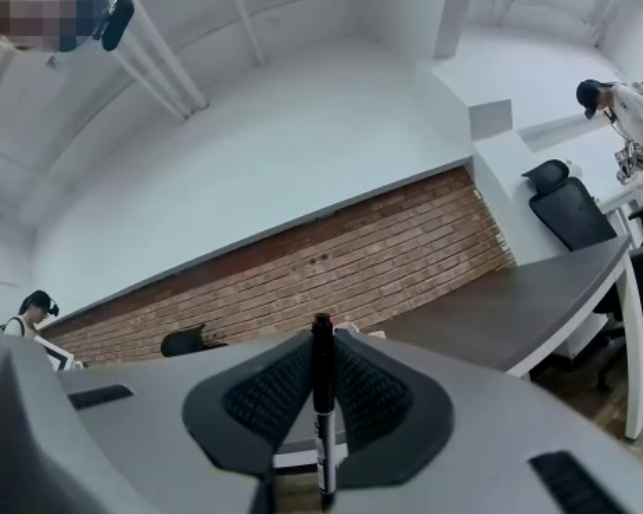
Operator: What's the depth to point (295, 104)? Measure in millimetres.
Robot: around 1307 millimetres
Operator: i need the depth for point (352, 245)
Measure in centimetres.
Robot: around 119.2 centimetres
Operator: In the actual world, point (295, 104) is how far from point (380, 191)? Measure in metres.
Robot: around 0.947 metres
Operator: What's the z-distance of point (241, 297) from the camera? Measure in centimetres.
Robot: around 124.8 centimetres
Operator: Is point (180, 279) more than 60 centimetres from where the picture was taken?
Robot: yes
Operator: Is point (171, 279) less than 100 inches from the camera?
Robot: yes
